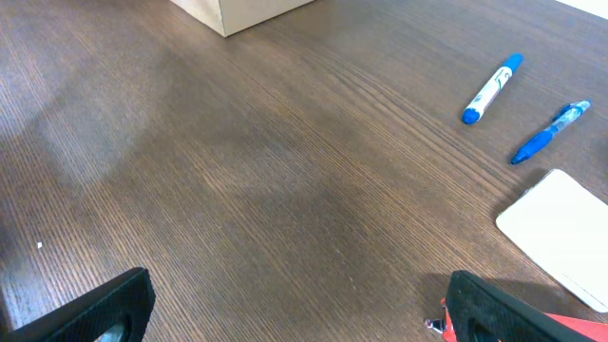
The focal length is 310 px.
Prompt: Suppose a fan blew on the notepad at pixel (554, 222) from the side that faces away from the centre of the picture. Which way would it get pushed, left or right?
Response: left

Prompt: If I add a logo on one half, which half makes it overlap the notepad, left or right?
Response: right

